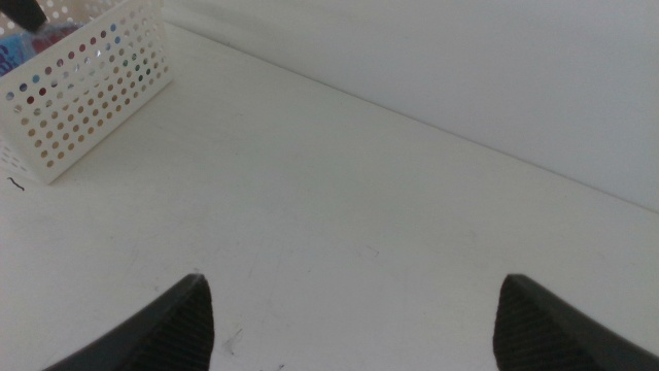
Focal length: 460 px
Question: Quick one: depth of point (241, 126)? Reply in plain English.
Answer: Along the camera's viewing axis, point (241, 126) is 615 mm out.

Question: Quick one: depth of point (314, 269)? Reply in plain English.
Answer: Along the camera's viewing axis, point (314, 269) is 470 mm out.

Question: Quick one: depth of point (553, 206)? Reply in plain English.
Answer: Along the camera's viewing axis, point (553, 206) is 534 mm out.

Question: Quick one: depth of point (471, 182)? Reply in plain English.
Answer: Along the camera's viewing axis, point (471, 182) is 556 mm out.

